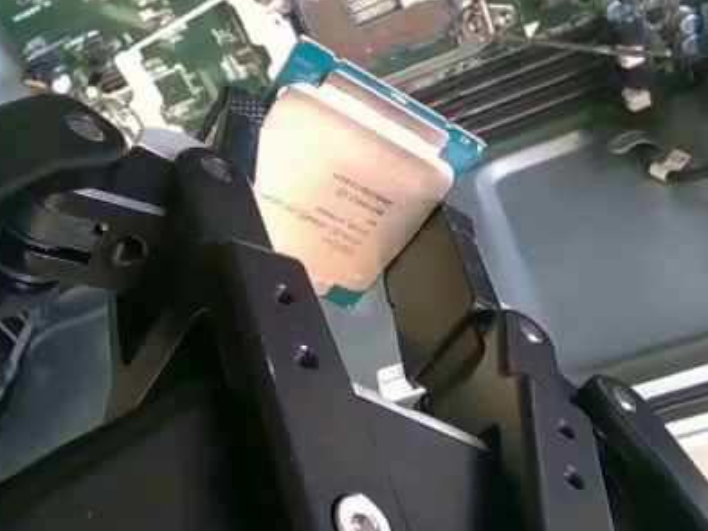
Operator: Which of the spot at (341, 380) and the spot at (105, 283) is at the greater distance from the camera? Reply in plain English.
Robot: Farther: the spot at (105, 283)
Operator: Which one is closer to the lens, the spot at (119, 211) or the spot at (555, 188), in this image? Reply in plain English.
Robot: The spot at (119, 211) is closer to the camera.
Operator: Distance of the spot at (453, 200) from the lens? Reply in plain English.
Robot: I'd estimate 31.5 cm.
Operator: How far back from the lens is the spot at (649, 328)? Reply in plain English.
Robot: 23.4 cm.
Operator: Camera distance of the spot at (571, 441)? Reply in plain English.
Robot: The spot at (571, 441) sits about 9.6 cm away.
Operator: how far away is the spot at (555, 188) from the spot at (649, 328)
Reply in plain English.
Robot: About 8.7 cm apart.
